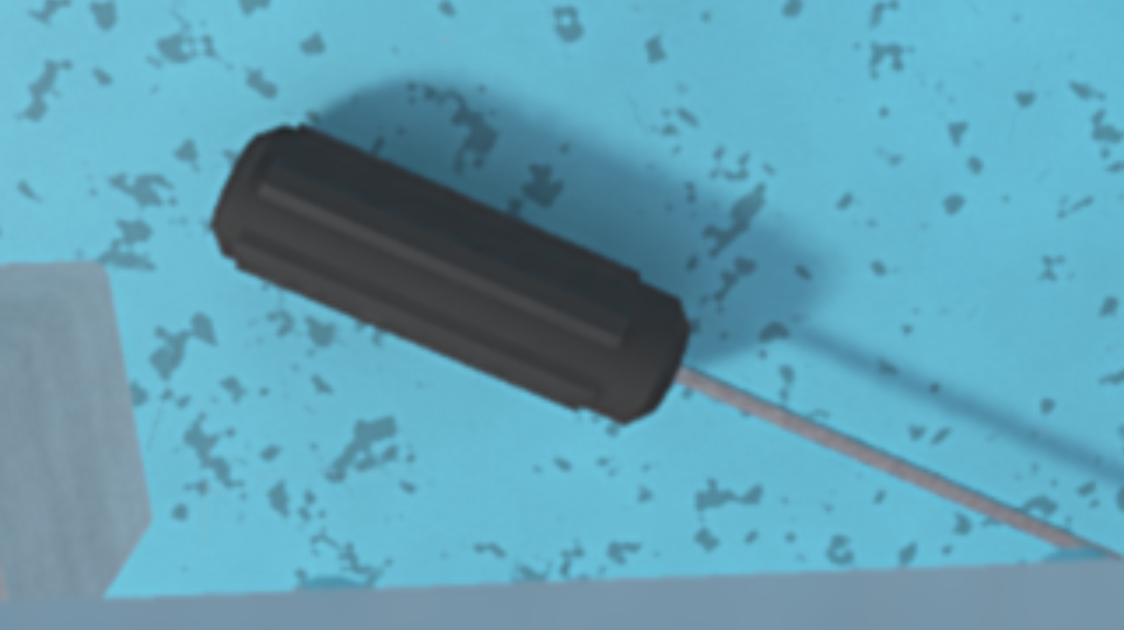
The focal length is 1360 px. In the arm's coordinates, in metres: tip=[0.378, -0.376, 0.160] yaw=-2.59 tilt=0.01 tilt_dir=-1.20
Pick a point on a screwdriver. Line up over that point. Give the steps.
Screwdriver: at (498, 295)
Spot straight below the gripper: (685, 89)
Gap right in the image ≈ -0.027 m
Gap up in the image ≈ -0.023 m
Image right, in the arm's axes = (cos(yaw), sin(yaw)) = (cos(-2.59), sin(-2.59)) = (-0.852, -0.524)
Image up, in the arm's axes = (-sin(yaw), cos(yaw)) = (0.524, -0.852)
Move = gap right * image right + gap up * image up = -0.027 * (-0.852, -0.524) + (-0.023) * (0.524, -0.852) = (0.011, 0.034) m
Goal = tip + move = (0.378, -0.376) + (0.011, 0.034) = (0.389, -0.342) m
Distance to move = sqrt(0.011^2 + 0.034^2) = 0.036 m
Lined up to begin with (within 0.02 m)? 0.036 >= 0.02, so no
